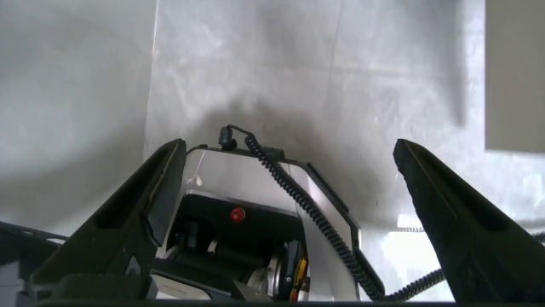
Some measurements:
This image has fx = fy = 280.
- Find the distance between the spot at (x=160, y=132) and the camera. Measure in inches. Just the number.
= 33.3
- is the camera less than 59 inches away from the spot at (x=324, y=15)
= Yes
- Tell me the distance from the camera to the spot at (x=283, y=49). Measure in inches. Just the number.
= 27.1
- camera-to-spot at (x=180, y=30) minus camera-to-spot at (x=350, y=40)? Measure in inches. Just the number.
= 6.4
- In this picture, how far from the camera is the spot at (x=328, y=63)? Measure in inches. Just the number.
= 25.6
- Let me know the depth of the spot at (x=330, y=37). Measure in inches. Just the number.
= 25.4
- how far apart the spot at (x=350, y=40) and the spot at (x=328, y=63)
Measure in inches. Just the number.
= 2.7
